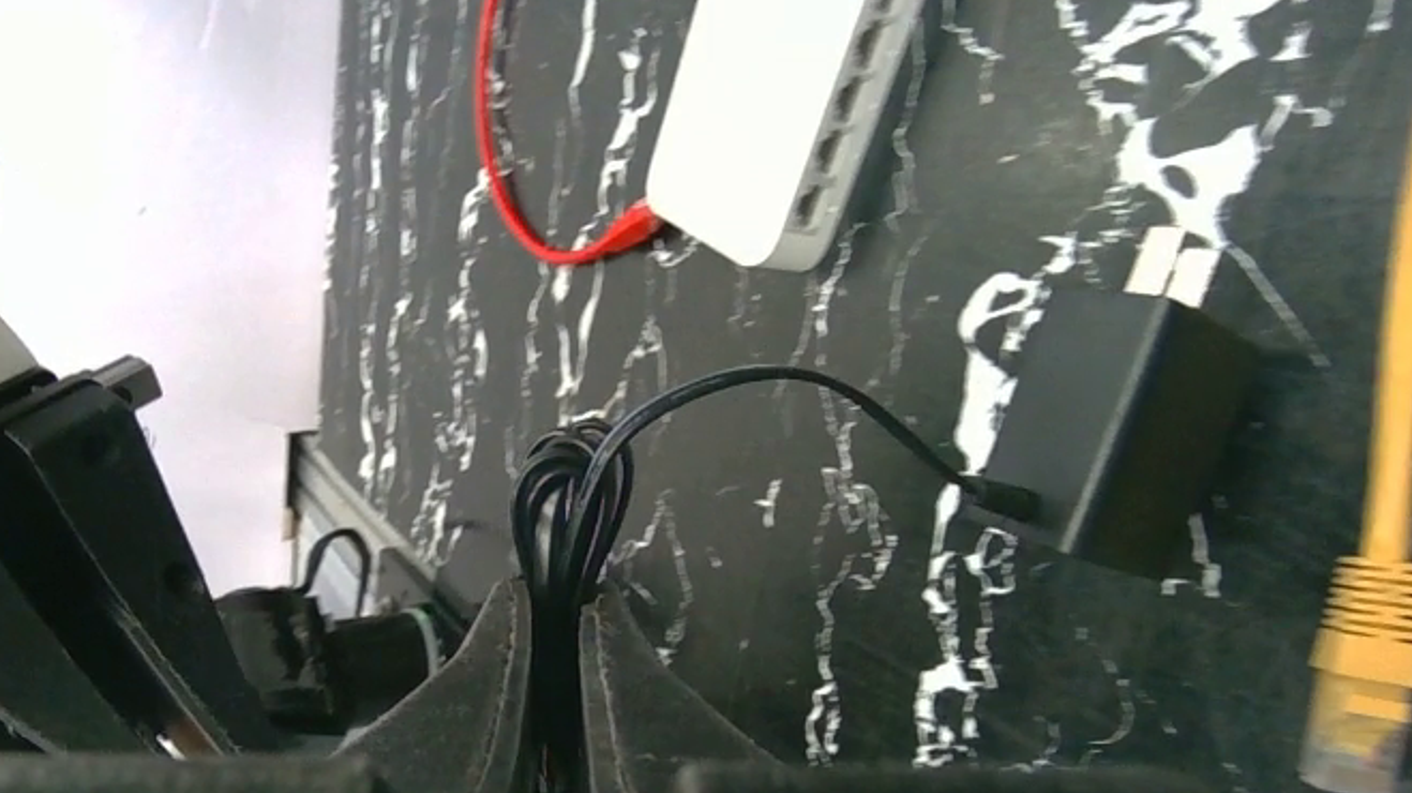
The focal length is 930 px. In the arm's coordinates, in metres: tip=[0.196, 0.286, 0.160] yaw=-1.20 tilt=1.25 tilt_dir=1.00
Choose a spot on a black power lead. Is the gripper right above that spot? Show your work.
Black power lead: at (592, 472)
Spot straight below the gripper: (1062, 552)
Error right in the image ≈ 0.019 m (measured in the arm's xy plane; from this camera angle, the point appears left of the landing spot)
Error up in the image ≈ 0.019 m
Image right, in the arm's axes = (cos(yaw), sin(yaw)) = (cos(-1.20), sin(-1.20)) = (0.362, -0.932)
Image up, in the arm's axes = (-sin(yaw), cos(yaw)) = (0.932, 0.362)
Move = error right × image right + error up × image up = 0.019 × (0.362, -0.932) + 0.019 × (0.932, 0.362) = (0.025, -0.011) m
New position = tip + move = (0.196, 0.286) + (0.025, -0.011) = (0.221, 0.275) m
Distance to move = √(0.025² + (-0.011)²) = 0.027 m
Lined up (within 0.02 m)? 0.027 ≥ 0.02, so no
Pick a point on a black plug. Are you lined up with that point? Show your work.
Black plug: at (1134, 367)
Spot straight below the gripper: (1062, 552)
Error right in the image ≈ 0.035 m
Error up in the image ≈ 0.039 m
Image right, in the arm's axes = (cos(yaw), sin(yaw)) = (cos(-1.20), sin(-1.20)) = (0.362, -0.932)
Image up, in the arm's axes = (-sin(yaw), cos(yaw)) = (0.932, 0.362)
Move = error right × image right + error up × image up = 0.035 × (0.362, -0.932) + 0.039 × (0.932, 0.362) = (0.049, -0.019) m
New position = tip + move = (0.196, 0.286) + (0.049, -0.019) = (0.245, 0.267) m
Distance to move = √(0.049² + (-0.019)²) = 0.053 m
Lined up (within 0.02 m)? 0.053 ≥ 0.02, so no
